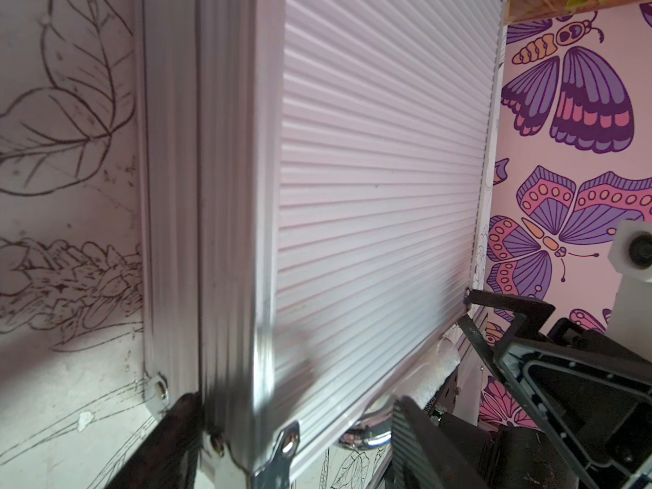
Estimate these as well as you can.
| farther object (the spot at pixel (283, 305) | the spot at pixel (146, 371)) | The spot at pixel (146, 371). |
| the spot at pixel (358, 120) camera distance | 0.093 m. |
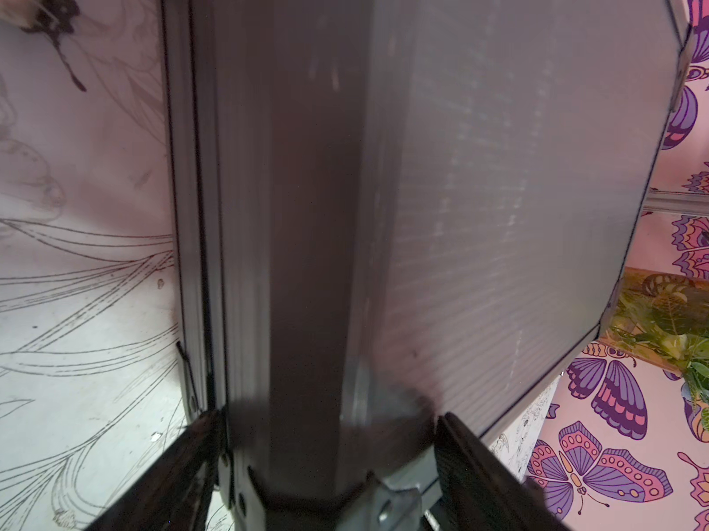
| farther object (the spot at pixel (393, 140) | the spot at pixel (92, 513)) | The spot at pixel (92, 513). |
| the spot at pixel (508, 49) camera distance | 0.069 m. |
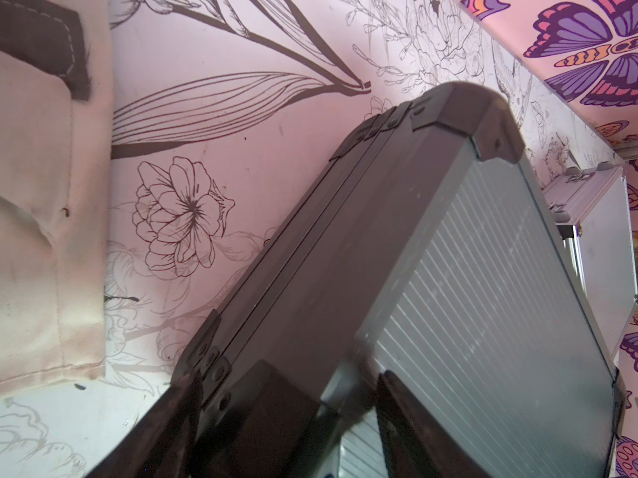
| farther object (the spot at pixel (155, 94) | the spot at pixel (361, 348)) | The spot at pixel (155, 94). |
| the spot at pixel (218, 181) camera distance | 0.156 m. |
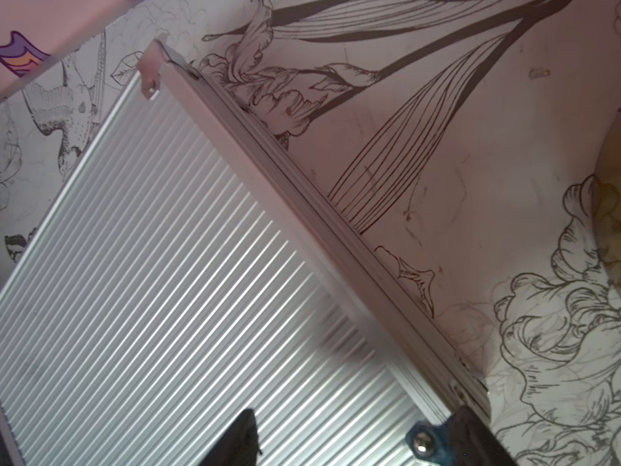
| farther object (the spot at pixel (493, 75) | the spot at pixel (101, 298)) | The spot at pixel (101, 298). |
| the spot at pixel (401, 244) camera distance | 0.165 m. |
